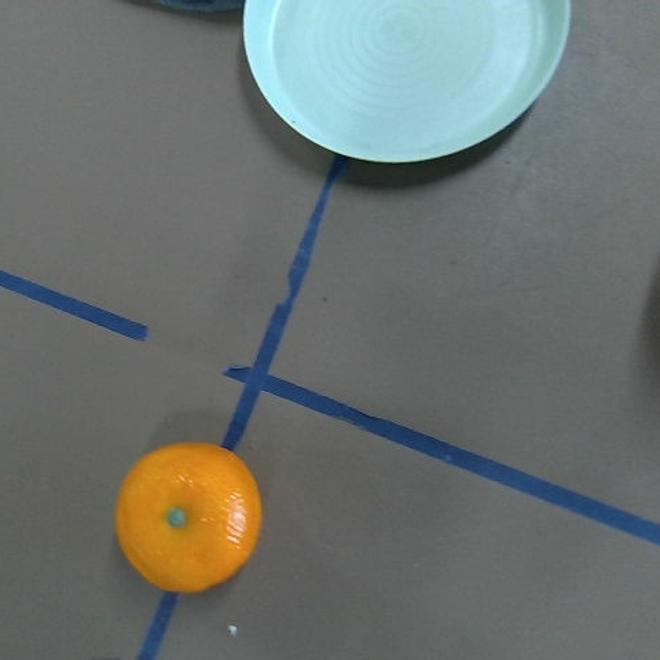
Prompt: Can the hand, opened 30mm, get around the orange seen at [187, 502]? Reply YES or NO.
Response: NO

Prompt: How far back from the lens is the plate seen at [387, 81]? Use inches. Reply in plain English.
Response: In this image, the depth of the plate seen at [387, 81] is roughly 15.0in.

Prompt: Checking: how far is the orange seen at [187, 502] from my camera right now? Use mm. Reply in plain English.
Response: The camera is separated from the orange seen at [187, 502] by 317mm.

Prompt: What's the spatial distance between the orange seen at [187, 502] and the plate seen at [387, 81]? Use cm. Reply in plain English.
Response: The actual distance between the orange seen at [187, 502] and the plate seen at [387, 81] is close to 26.7cm.

